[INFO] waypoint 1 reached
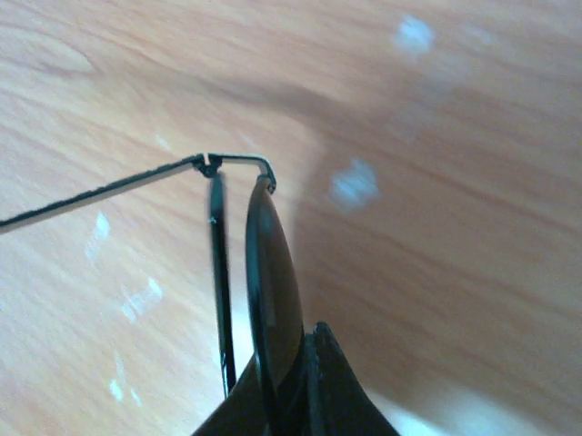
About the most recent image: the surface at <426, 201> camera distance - 0.09m
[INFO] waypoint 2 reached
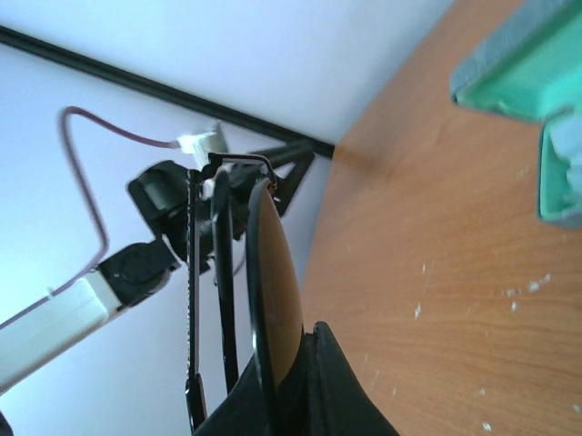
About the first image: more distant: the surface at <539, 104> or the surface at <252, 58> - the surface at <252, 58>
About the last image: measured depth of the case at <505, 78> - 0.17m
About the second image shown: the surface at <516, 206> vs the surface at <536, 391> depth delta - 0.05m
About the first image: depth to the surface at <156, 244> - 0.12m
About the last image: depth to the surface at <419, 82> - 0.47m
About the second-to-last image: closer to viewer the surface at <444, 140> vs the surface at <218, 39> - the surface at <444, 140>
